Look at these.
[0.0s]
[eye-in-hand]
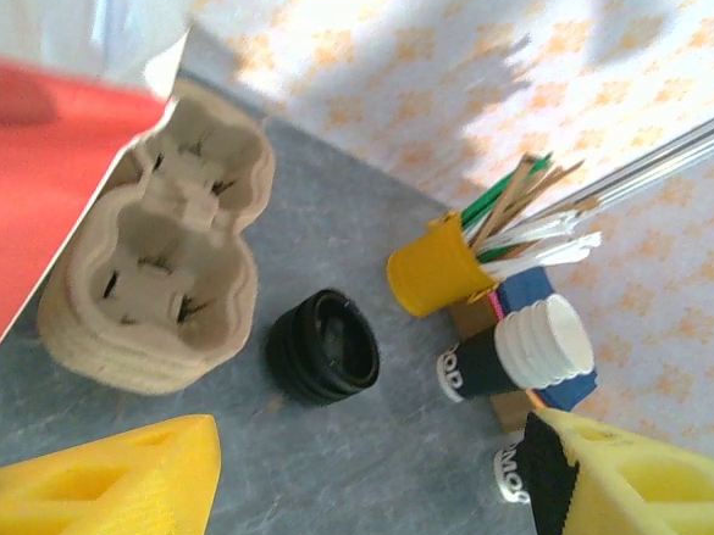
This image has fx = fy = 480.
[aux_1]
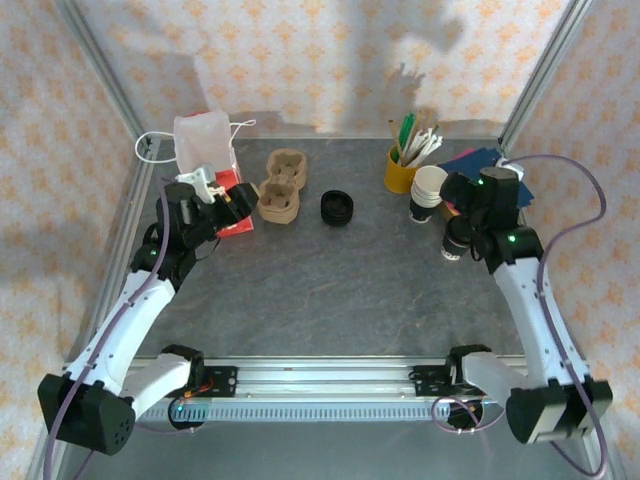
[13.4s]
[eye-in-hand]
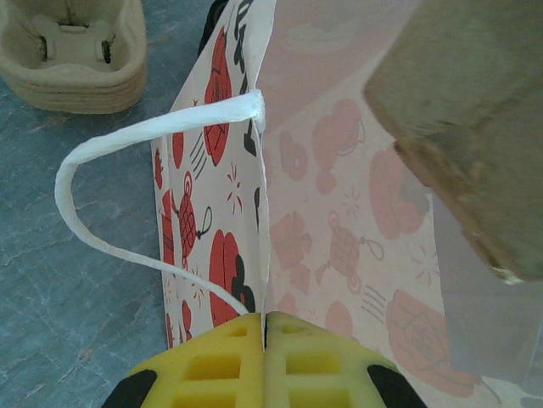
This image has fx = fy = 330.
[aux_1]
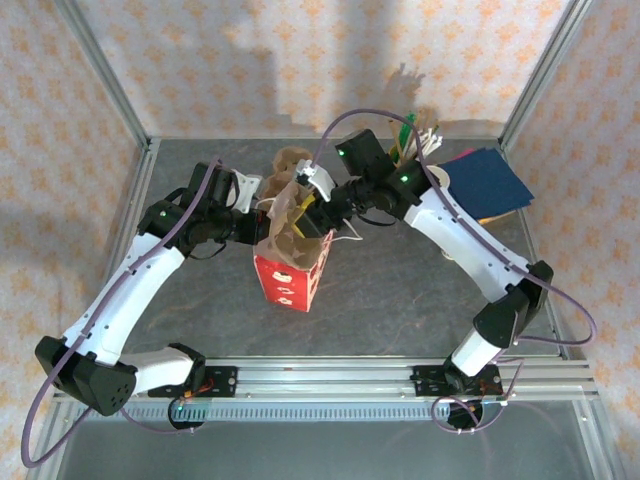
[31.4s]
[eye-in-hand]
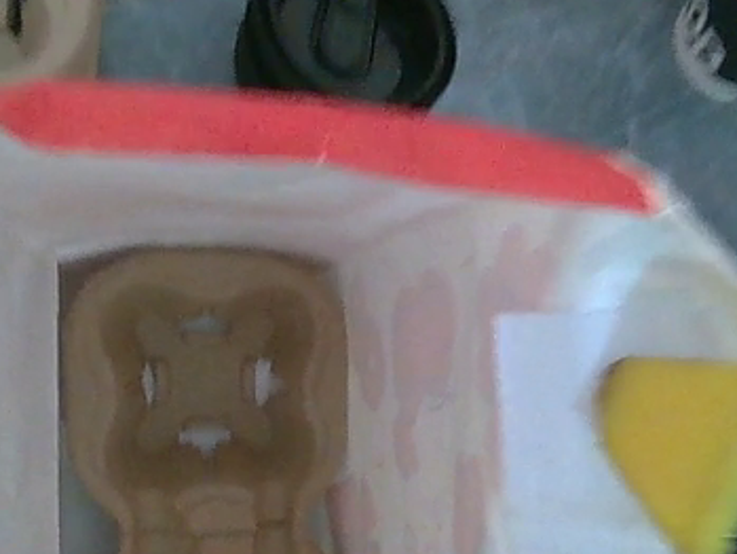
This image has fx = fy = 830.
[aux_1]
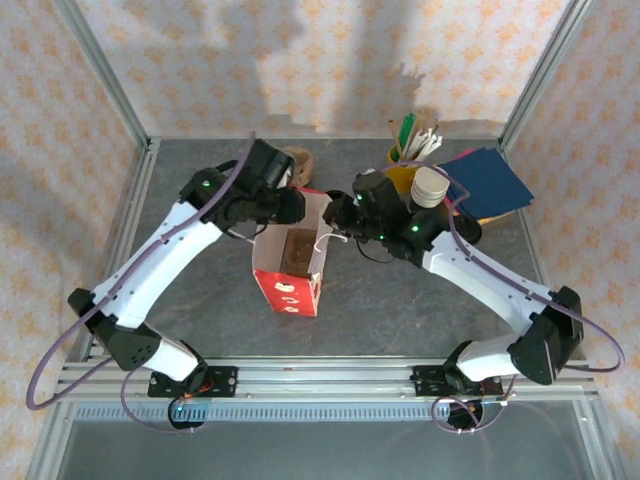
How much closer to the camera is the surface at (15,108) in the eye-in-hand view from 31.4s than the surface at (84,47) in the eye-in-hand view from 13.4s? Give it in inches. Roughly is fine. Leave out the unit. 7
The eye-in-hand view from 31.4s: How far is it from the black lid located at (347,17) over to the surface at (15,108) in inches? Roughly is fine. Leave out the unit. 11
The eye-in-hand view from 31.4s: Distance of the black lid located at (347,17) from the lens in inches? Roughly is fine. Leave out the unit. 14
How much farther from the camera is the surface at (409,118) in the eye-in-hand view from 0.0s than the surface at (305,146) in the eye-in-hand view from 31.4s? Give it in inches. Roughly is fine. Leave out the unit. 21
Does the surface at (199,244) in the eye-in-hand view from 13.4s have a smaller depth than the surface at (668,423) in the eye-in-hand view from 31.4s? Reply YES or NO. NO
